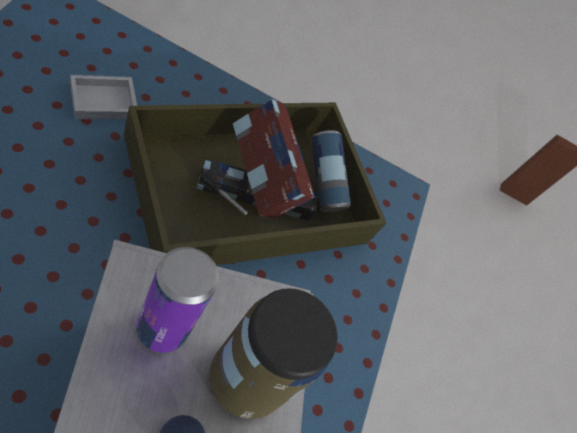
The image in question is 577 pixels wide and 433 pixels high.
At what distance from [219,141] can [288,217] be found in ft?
0.612

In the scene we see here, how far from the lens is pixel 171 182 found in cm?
98.7

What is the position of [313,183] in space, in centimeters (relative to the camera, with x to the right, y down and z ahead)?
(4.6, -6.0, 109.1)

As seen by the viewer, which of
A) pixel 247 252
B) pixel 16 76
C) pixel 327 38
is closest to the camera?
pixel 247 252

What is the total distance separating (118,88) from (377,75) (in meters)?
1.747

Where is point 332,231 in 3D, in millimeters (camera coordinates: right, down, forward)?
(71, 24, 965)

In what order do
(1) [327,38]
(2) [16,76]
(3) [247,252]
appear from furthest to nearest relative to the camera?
(1) [327,38] → (2) [16,76] → (3) [247,252]

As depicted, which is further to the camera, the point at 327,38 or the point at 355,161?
the point at 327,38

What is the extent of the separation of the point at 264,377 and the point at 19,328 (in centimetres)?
45.2

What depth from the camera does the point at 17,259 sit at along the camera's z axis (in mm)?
840

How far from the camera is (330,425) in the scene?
0.872 meters

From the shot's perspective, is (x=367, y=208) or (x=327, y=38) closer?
(x=367, y=208)

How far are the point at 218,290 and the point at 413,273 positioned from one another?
155.7 centimetres

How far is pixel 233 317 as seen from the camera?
2.110ft

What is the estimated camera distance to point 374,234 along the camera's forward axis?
1034 mm

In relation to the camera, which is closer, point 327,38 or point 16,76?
point 16,76

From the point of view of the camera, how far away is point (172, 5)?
7.832 feet

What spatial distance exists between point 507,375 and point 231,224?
1.441 metres

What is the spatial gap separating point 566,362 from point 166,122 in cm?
180.3

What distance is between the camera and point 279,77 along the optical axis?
2.388 m

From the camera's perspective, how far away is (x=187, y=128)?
103.0cm

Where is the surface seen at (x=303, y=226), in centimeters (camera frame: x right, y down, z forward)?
(2.6, 1.7, 103.4)

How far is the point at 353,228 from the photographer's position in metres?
0.983
